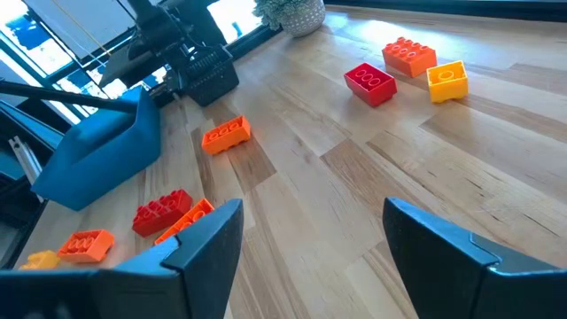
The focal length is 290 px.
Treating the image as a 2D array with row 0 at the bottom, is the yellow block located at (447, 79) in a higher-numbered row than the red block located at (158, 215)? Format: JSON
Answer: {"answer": "yes"}
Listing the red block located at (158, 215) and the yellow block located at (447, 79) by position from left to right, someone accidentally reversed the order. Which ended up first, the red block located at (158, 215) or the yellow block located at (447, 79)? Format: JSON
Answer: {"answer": "the yellow block"}
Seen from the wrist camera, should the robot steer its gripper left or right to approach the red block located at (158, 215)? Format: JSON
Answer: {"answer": "left"}
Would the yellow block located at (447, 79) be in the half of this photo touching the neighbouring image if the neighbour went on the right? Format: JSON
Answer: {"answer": "yes"}
